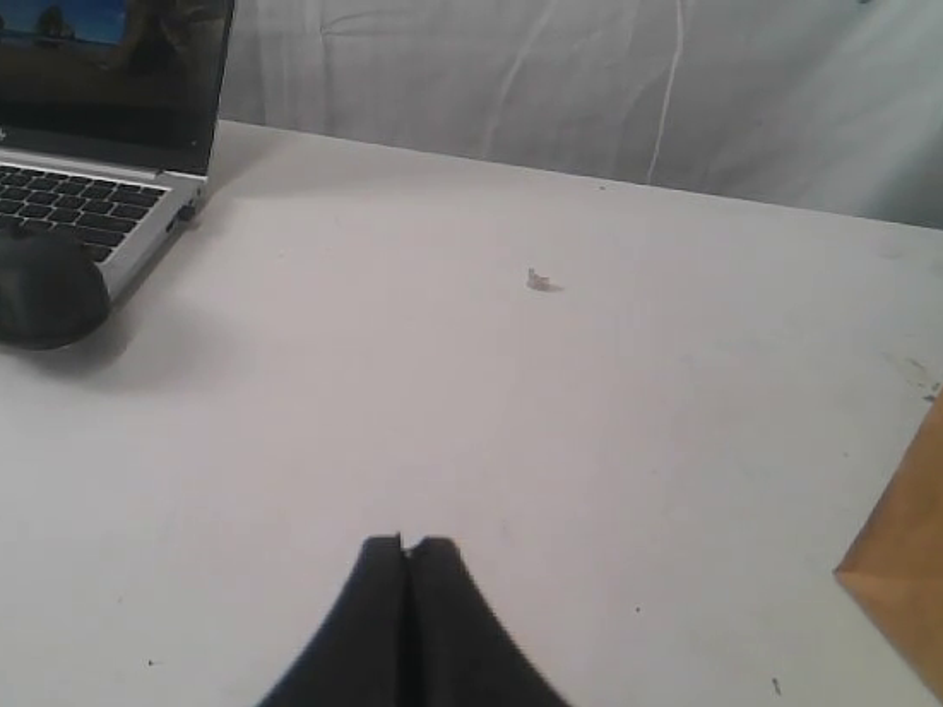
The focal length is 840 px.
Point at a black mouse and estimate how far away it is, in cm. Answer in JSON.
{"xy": [29, 288], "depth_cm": 42.1}
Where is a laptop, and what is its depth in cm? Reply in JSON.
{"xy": [26, 154], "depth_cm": 60.4}
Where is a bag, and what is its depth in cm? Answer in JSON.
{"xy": [906, 584], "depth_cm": 34.0}
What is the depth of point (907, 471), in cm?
33.8
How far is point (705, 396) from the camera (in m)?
0.47
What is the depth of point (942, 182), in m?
0.74
